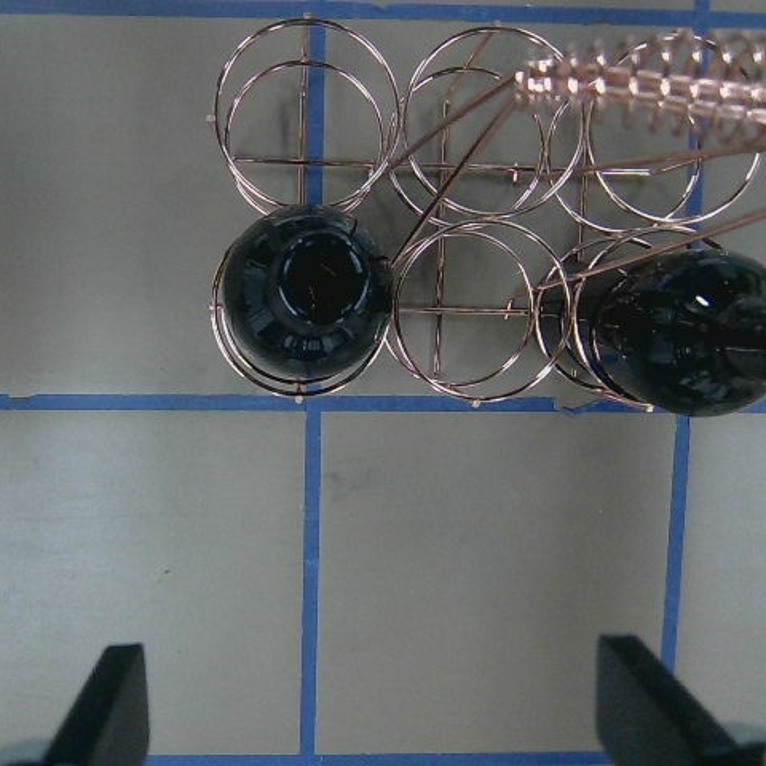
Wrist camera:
* **gripper lateral delta to the basket near [667, 83]:** right by 5.6 cm
* **camera range to the basket near [667, 83]:** 14.0 cm
* **Up/down (gripper camera) from the tool axis to the basket near [667, 83]:** up
